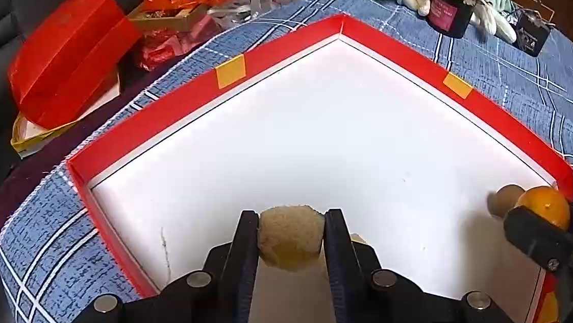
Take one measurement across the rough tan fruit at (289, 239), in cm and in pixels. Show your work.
Actual span ≈ 2.6 cm
Endpoints: (287, 271), (293, 205)
Span in pixels = √((293 - 287)² + (271 - 205)²) = 66 px
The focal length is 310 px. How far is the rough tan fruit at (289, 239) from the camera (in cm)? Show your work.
Depth = focal length × actual span / span in pixels = 310 × 2.6 / 66 = 12.2 cm
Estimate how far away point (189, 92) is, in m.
0.189
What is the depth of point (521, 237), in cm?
10.8
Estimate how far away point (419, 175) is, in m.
0.192
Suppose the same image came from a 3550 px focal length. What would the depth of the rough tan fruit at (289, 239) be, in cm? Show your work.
Depth = focal length × actual span / span in pixels = 3550 × 2.6 / 66 = 139.8 cm
